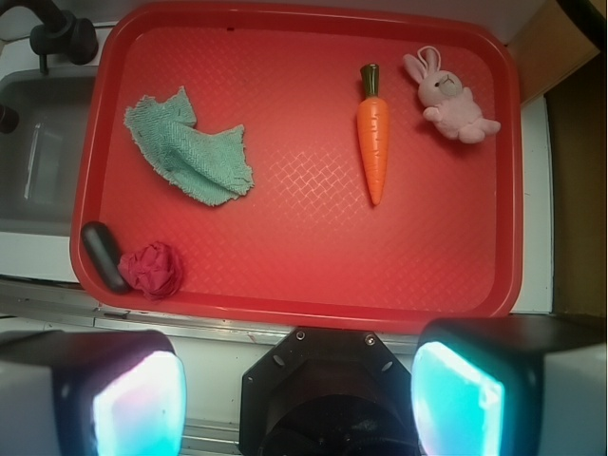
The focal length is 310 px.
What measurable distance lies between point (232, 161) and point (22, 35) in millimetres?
313

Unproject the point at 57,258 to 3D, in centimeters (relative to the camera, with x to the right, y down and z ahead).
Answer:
(-23.1, 2.6, 30.0)

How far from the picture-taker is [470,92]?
276 millimetres

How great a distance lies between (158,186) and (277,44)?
186 mm

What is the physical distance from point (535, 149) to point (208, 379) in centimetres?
38.6

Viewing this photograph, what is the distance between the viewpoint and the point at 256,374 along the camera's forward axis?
10.06 inches

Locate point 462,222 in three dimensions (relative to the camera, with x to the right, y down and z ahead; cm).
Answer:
(16.2, -0.9, 28.7)

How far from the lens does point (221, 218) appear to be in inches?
11.57

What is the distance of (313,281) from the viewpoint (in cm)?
28.6

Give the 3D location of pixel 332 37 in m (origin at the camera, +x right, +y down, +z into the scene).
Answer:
(0.044, -0.197, 0.308)

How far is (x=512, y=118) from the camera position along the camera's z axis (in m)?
0.281

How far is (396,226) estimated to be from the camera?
0.947ft

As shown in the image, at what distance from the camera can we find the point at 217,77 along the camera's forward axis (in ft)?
1.006

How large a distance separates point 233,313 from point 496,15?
14.84 inches

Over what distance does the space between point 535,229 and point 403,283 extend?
14.2cm

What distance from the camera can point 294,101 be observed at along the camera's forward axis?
0.992 feet

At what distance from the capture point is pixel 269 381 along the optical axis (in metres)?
0.252

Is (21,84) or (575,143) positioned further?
(21,84)

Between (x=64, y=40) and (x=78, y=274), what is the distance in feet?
0.798

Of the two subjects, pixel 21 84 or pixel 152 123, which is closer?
pixel 152 123
